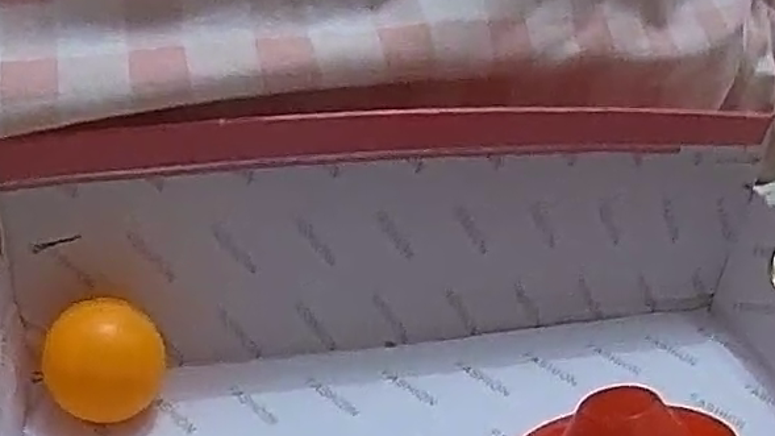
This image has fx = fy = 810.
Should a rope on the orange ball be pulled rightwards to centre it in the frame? yes
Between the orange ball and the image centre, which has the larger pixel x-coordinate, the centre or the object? the centre
